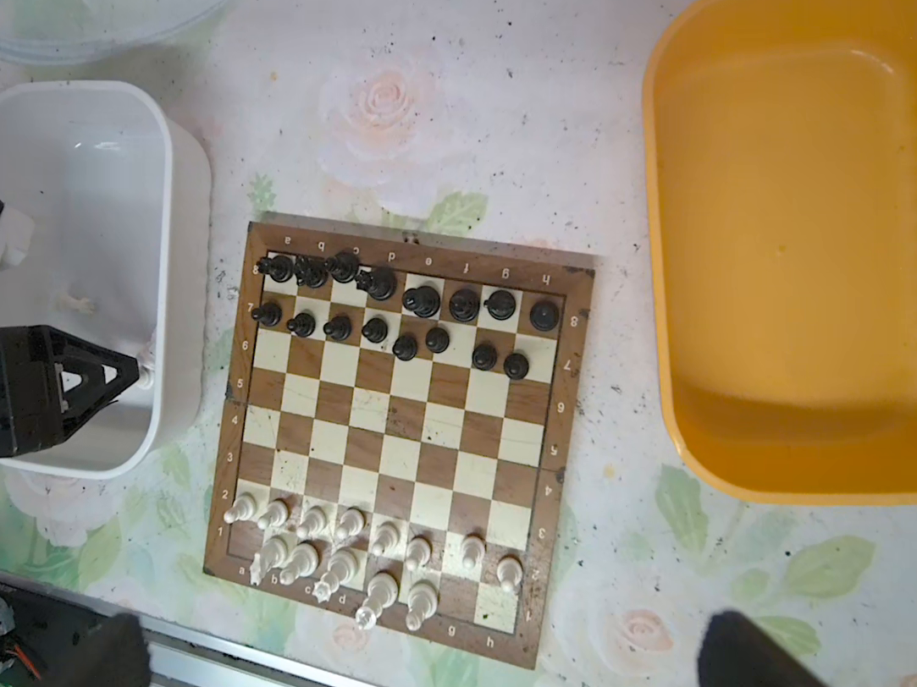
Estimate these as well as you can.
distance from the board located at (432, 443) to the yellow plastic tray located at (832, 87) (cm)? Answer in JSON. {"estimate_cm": 31.3}
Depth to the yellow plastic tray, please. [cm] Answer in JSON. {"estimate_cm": 33.1}
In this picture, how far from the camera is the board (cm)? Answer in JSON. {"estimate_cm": 37.3}
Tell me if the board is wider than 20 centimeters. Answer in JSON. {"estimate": true}
